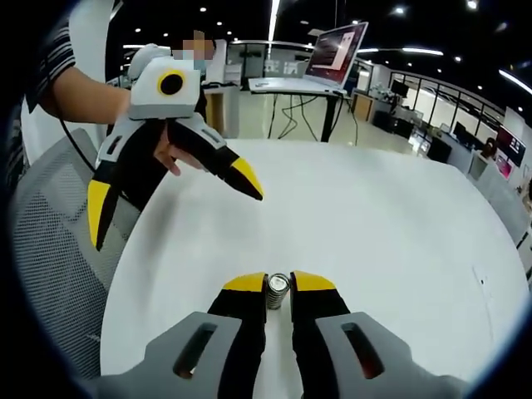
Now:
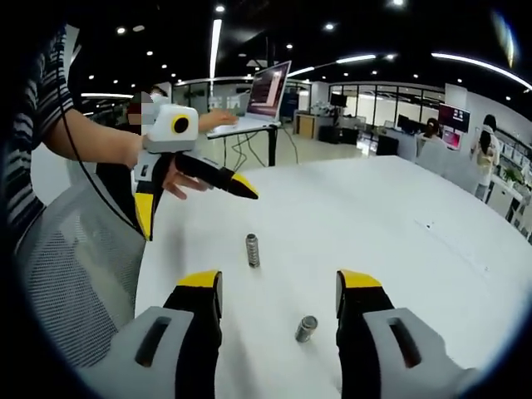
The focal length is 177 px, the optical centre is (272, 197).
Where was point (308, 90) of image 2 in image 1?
[369, 71]
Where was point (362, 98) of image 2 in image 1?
[423, 94]
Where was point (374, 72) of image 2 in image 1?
[439, 70]
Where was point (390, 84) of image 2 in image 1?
[452, 87]
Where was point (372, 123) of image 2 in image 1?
[429, 122]
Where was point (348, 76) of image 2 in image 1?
[412, 67]
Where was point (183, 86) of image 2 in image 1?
[239, 45]
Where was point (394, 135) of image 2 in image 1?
[448, 142]
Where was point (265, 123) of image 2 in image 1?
[328, 88]
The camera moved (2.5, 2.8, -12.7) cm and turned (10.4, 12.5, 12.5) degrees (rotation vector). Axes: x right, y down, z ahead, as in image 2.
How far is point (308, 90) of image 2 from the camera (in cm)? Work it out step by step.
Same point in image 1: (369, 71)
Lens distortion: too large to triangulate
Depth: about 527.9 cm
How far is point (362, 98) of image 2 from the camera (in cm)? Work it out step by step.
Same point in image 1: (423, 94)
Lens distortion: too large to triangulate
Depth: about 466.7 cm
